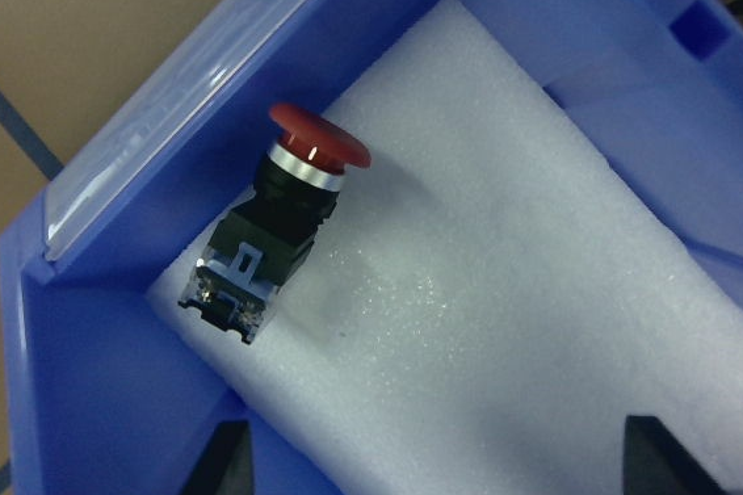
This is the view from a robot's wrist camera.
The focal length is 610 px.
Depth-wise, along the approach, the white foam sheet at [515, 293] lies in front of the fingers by 7.9 centimetres.
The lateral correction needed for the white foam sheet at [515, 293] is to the right.
